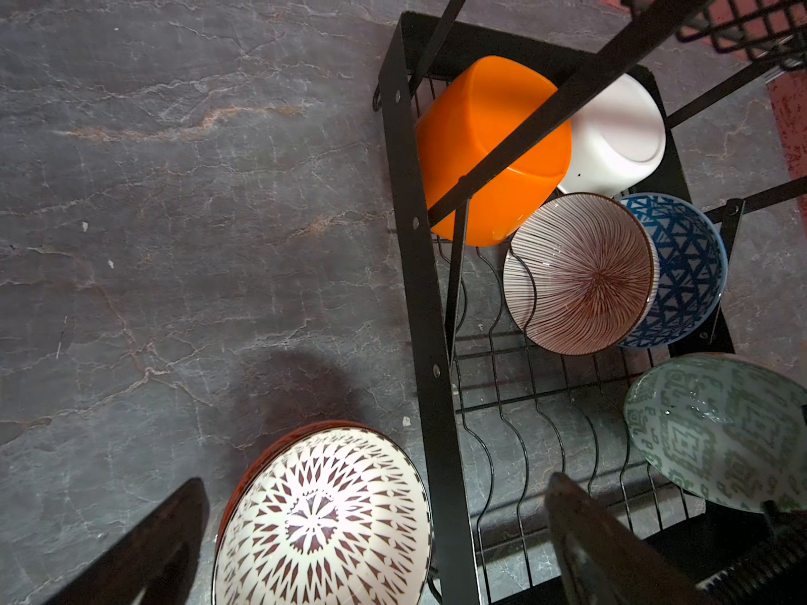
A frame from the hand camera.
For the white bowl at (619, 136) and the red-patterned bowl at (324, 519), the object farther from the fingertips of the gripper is the white bowl.
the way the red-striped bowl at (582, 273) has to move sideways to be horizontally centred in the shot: left.
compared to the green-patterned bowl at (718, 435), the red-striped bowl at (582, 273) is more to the left in this shot.
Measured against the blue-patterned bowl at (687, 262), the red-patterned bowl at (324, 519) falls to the left in the image.
